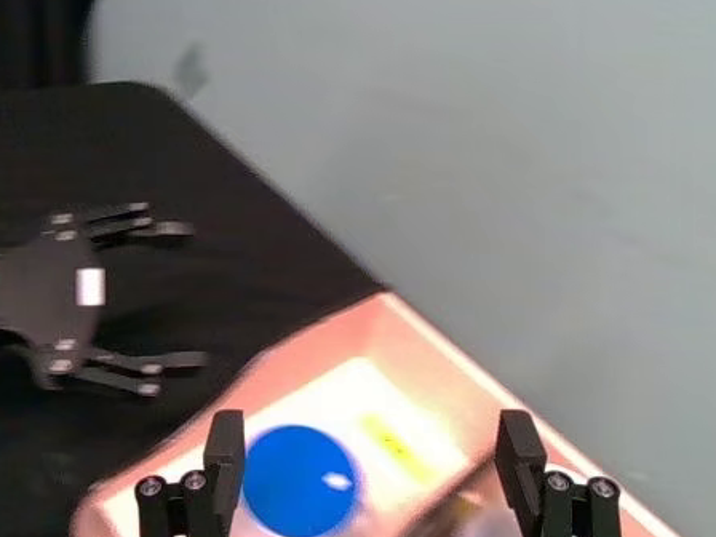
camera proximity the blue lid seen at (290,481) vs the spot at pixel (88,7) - The blue lid seen at (290,481).
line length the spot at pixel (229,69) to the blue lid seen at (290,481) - 545mm.
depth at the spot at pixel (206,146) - 712mm.
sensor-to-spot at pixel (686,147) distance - 380mm.
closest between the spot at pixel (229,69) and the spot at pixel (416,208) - The spot at pixel (416,208).
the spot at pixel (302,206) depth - 666mm.
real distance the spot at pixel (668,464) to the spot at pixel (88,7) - 896mm.
